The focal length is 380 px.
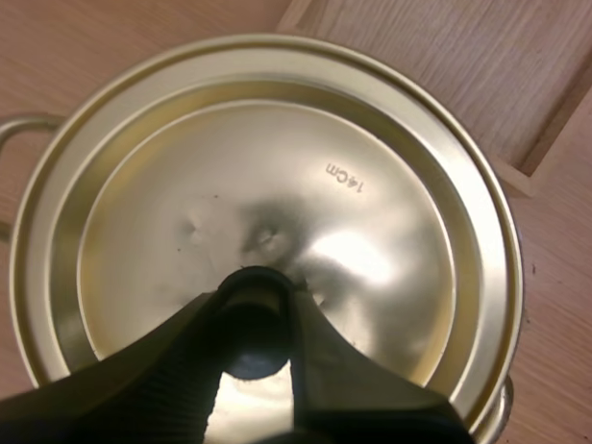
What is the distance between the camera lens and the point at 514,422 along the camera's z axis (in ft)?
0.771

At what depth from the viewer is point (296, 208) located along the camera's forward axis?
13.5cm

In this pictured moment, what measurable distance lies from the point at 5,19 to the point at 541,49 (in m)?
0.293

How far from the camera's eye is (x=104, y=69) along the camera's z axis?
0.683 feet

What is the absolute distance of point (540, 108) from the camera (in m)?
0.205

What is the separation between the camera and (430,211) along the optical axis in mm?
133

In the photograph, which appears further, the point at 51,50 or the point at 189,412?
the point at 51,50

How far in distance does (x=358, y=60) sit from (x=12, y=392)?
271 mm

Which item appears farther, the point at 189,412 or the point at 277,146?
the point at 277,146

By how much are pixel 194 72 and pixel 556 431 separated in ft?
0.970

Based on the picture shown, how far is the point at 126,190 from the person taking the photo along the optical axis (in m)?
0.136

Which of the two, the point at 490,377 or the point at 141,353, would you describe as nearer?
the point at 141,353

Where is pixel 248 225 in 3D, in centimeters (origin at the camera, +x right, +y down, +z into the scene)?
(-1.7, 0.1, 13.6)

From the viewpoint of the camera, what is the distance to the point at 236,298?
0.110 m

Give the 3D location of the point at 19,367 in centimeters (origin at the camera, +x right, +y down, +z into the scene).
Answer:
(-16.8, 8.9, 22.7)

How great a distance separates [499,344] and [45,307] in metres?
0.160

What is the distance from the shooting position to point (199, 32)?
0.679 feet
